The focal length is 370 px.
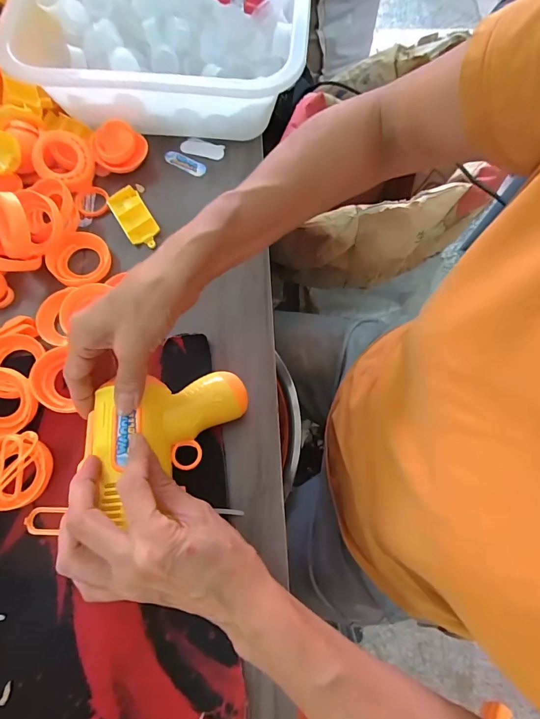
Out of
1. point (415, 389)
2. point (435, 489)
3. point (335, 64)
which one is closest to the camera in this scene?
point (435, 489)

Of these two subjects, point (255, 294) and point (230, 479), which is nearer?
point (230, 479)

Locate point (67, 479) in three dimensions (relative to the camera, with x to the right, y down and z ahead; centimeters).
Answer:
(-16.6, 9.8, 30.7)

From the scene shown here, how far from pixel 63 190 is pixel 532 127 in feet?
1.288

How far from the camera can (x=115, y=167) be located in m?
0.405

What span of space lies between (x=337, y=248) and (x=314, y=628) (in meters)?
0.426

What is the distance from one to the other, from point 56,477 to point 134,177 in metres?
0.319

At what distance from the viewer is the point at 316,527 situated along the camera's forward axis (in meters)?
0.468

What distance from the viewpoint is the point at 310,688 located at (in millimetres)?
213

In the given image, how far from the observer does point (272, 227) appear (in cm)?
27.7

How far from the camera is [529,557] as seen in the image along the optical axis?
163 mm

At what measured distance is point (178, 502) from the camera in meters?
0.248

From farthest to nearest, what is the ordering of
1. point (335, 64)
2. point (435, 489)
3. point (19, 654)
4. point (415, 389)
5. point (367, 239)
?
point (335, 64), point (367, 239), point (19, 654), point (415, 389), point (435, 489)

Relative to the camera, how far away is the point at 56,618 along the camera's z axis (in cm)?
28.3

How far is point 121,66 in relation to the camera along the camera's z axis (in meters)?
0.383

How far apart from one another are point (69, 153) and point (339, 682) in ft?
1.649

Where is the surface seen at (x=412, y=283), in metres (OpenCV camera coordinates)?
(0.278, -0.148, 0.731)

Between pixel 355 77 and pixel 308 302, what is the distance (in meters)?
0.405

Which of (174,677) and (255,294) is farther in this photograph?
(255,294)

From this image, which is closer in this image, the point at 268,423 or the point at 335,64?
the point at 268,423

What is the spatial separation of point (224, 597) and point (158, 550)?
0.172 ft

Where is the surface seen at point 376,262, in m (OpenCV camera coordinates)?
(0.151, -0.139, 0.534)

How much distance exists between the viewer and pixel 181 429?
302 mm
